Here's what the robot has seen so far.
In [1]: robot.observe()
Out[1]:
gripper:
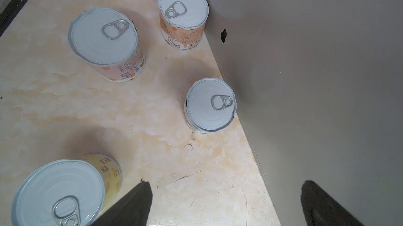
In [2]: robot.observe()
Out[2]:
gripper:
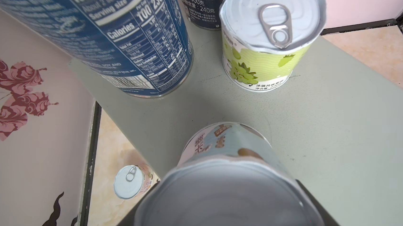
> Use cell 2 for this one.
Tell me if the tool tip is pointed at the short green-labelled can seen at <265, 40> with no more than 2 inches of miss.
No
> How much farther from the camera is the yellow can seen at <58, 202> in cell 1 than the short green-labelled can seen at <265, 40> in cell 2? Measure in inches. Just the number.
2.1
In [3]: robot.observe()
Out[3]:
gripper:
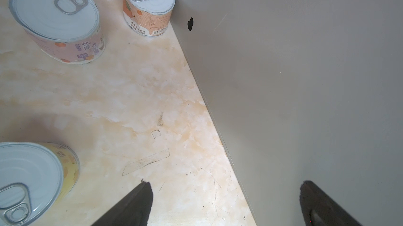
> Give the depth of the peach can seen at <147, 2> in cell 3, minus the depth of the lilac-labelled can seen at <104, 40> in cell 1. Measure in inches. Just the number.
1.6
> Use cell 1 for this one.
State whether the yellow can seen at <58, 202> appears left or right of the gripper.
left
